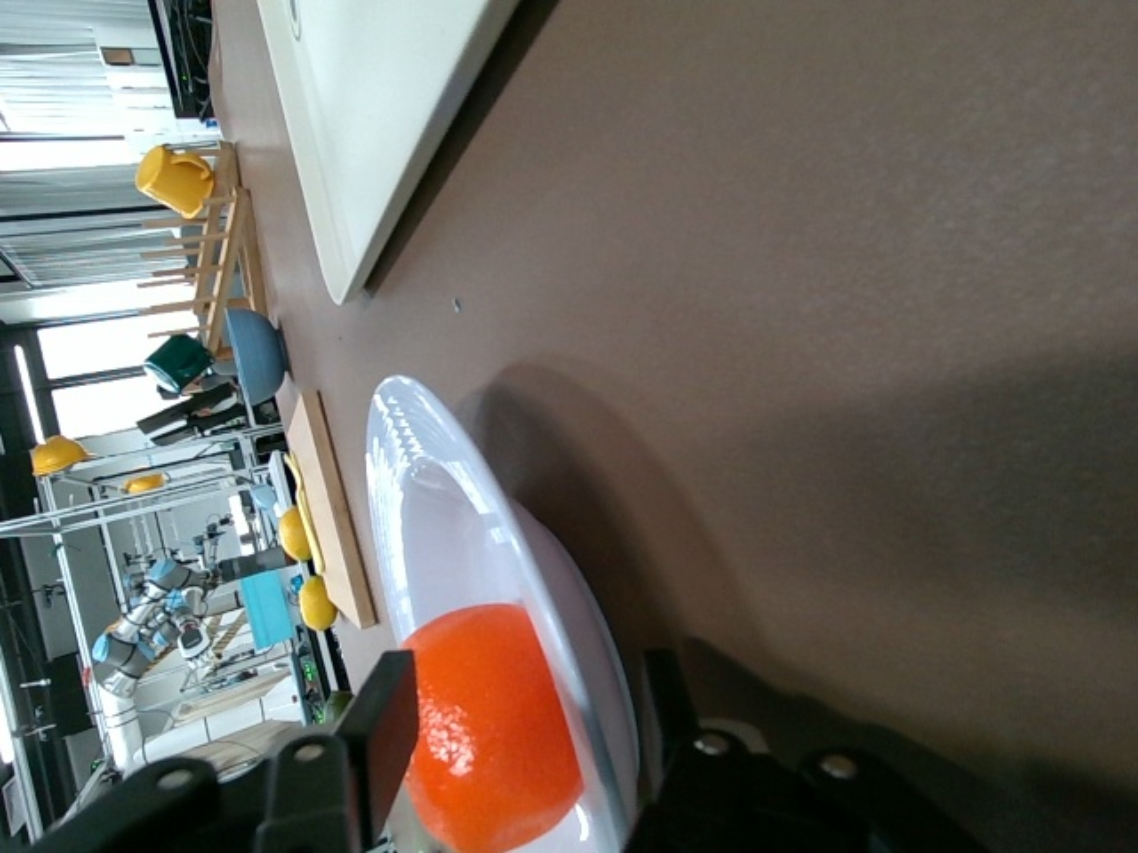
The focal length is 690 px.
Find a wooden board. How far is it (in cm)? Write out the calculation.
Pixel: (310, 443)
Opposite edges: (299, 402), (358, 625)
Apparent span = sqrt((358 - 299)^2 + (625 - 402)^2) = 231 px
Actual span: about 24.2 cm
Depth = focal length * actual span / apparent span = 690 * 24.2 / 231 = 72.3 cm
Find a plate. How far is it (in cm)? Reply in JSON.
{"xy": [459, 546], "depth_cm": 28.1}
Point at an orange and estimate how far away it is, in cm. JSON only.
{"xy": [495, 773], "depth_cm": 17.3}
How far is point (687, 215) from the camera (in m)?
0.132
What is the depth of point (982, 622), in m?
0.095
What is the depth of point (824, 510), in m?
0.117
